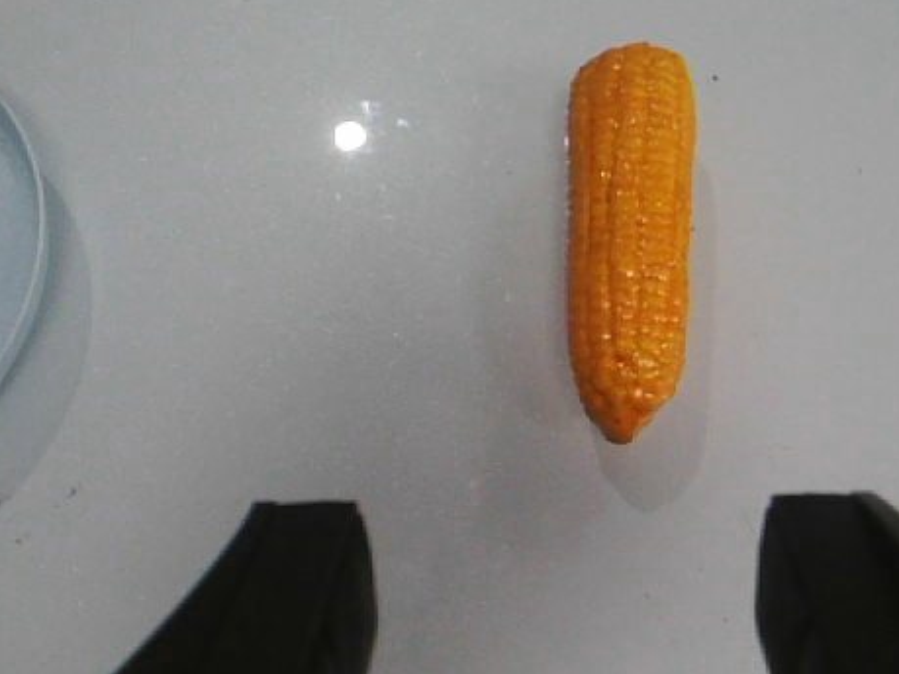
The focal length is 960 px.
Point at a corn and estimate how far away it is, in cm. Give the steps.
Pixel: (633, 108)
Opposite edges: (631, 44), (631, 439)
Size in pixels = 439 - 44 = 395 px
True size ≈ 13.1 cm
Distance from the camera = focal length · true size / size in pixels = 960 · 13.1 / 395 = 31.8 cm
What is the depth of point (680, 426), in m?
0.320
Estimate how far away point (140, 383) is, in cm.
32.5
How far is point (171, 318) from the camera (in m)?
0.334
